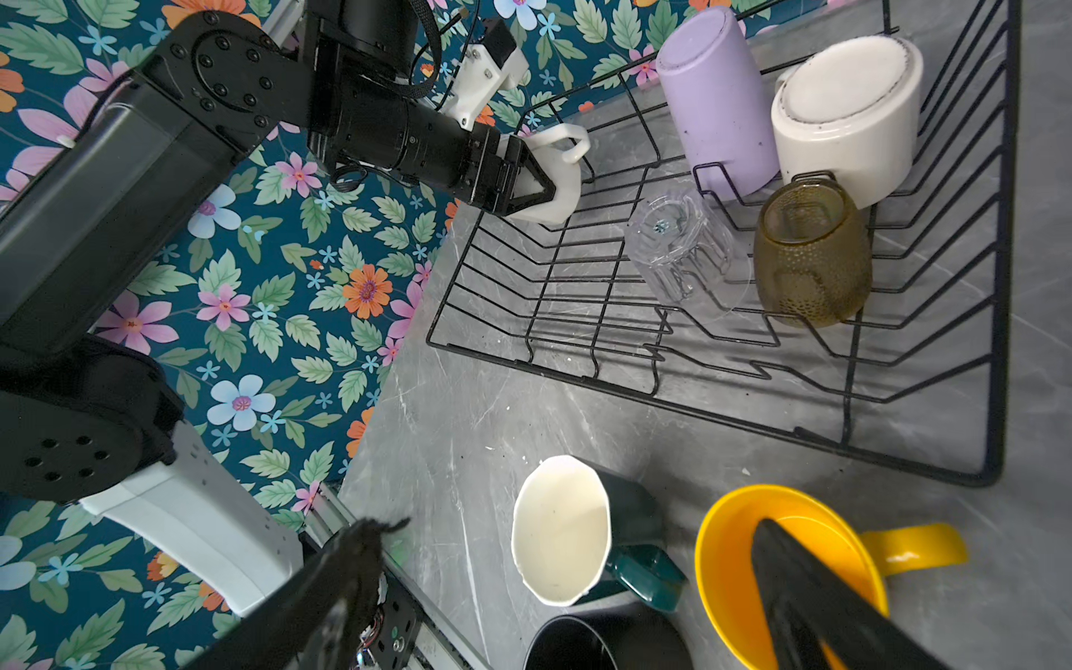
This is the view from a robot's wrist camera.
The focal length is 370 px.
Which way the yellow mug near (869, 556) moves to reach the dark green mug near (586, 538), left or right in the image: left.
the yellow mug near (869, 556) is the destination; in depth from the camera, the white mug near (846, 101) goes closer
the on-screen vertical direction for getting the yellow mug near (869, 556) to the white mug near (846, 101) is up
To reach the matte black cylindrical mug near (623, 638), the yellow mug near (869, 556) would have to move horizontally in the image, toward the left.
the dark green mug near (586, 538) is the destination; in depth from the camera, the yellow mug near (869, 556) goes farther
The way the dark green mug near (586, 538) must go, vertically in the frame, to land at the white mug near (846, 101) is up.
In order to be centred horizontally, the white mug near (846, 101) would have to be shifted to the left.
